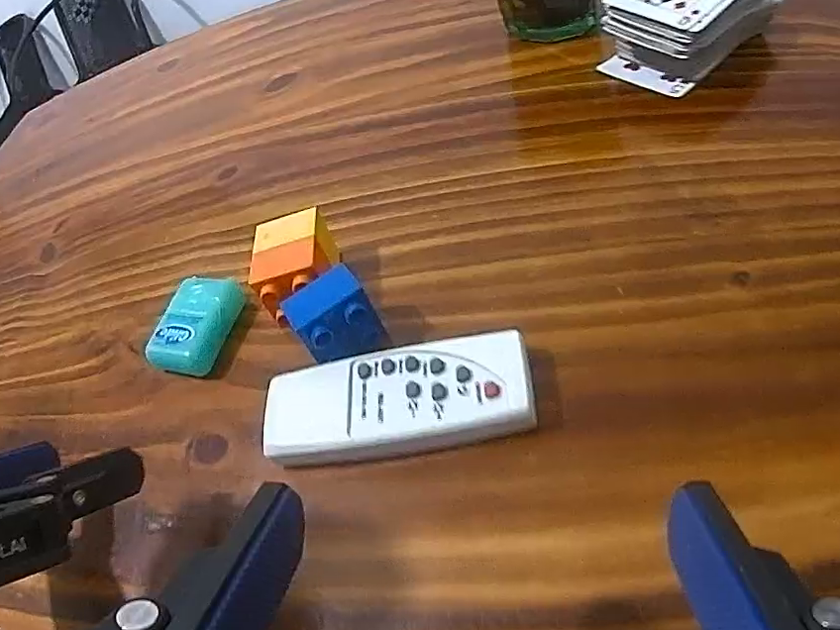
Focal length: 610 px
The white remote control is roughly 4.0 cm across.
